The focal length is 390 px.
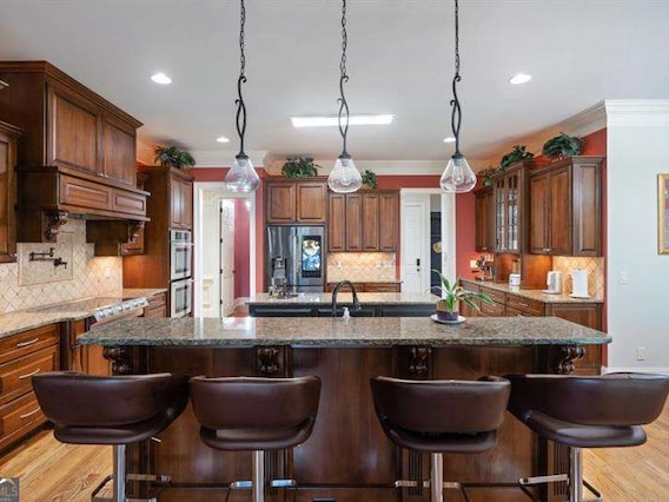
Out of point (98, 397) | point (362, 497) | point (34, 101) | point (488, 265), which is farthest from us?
point (488, 265)

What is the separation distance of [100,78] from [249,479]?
331 centimetres

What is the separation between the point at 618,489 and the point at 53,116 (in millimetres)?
4733

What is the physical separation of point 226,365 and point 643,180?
450 centimetres

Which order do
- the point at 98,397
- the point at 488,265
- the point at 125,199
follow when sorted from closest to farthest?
1. the point at 98,397
2. the point at 125,199
3. the point at 488,265

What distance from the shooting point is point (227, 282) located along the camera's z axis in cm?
764

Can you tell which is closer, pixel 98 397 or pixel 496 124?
pixel 98 397

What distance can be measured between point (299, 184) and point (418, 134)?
1.89 m

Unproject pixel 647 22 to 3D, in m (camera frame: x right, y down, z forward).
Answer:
(2.04, -1.49, 2.60)

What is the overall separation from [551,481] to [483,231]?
4900 millimetres

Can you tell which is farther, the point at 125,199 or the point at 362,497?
the point at 125,199

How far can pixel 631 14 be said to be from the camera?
2.49 meters

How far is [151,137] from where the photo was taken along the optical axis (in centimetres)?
502

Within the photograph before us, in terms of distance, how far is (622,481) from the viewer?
2.47 meters

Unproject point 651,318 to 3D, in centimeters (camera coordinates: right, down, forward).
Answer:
(327, 70, 410)

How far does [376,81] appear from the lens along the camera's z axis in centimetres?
338

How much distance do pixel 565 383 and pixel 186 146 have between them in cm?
531

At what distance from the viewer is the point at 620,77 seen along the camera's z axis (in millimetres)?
3410

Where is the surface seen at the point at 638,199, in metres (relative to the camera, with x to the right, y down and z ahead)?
(3.15, -0.53, 4.12)

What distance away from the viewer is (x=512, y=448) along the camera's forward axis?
6.98 feet

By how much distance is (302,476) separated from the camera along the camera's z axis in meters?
2.09

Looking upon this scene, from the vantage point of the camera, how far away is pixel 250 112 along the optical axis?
13.4 feet
